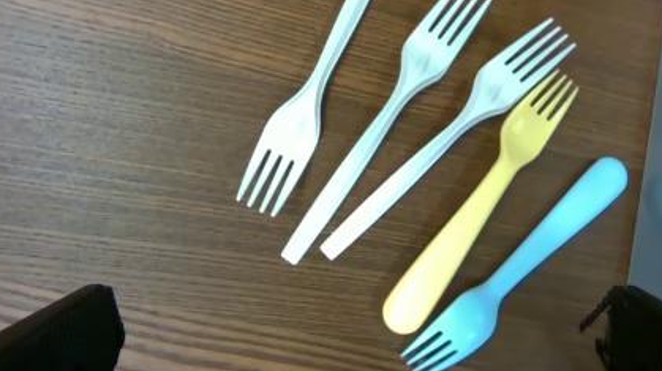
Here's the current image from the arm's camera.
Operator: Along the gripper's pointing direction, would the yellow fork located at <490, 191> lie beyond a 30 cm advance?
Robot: no
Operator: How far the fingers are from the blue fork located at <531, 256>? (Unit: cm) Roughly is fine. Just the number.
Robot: 20
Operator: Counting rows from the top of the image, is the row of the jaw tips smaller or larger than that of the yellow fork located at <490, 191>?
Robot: larger
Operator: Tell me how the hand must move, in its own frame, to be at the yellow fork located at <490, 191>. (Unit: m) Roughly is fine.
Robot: 0.06 to the right, 0.07 down, 0.15 forward
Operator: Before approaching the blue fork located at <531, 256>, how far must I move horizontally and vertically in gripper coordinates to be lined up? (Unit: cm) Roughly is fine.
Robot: 9 to the right, 11 down
